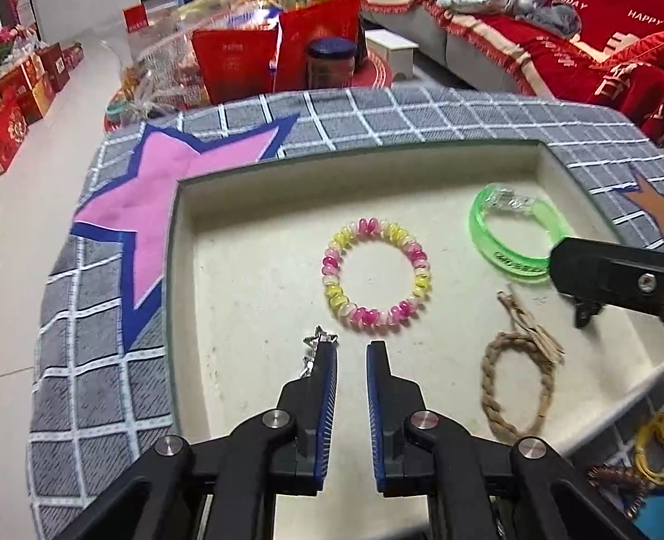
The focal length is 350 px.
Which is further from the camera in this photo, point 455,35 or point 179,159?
point 455,35

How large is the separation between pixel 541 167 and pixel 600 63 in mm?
1080

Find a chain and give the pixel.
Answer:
(320,336)

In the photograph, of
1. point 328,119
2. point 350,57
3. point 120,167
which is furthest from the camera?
point 350,57

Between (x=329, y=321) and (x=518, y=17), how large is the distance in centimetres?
154.7

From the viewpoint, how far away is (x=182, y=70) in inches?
22.19

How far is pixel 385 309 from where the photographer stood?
0.188 meters

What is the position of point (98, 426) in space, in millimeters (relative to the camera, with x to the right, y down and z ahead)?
(-130, 86, 145)

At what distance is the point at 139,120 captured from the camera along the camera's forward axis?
566mm

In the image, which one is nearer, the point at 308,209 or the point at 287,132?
the point at 308,209

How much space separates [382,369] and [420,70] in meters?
1.867

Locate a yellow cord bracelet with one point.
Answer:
(660, 446)

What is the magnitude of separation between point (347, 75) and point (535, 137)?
1.365 ft

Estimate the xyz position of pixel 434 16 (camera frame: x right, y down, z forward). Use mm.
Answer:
(436, -1122, 1191)

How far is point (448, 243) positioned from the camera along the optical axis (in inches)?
8.48

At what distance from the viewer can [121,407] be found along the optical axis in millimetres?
153

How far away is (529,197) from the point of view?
22.7 cm

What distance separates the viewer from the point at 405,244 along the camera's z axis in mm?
207

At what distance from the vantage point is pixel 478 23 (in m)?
1.025
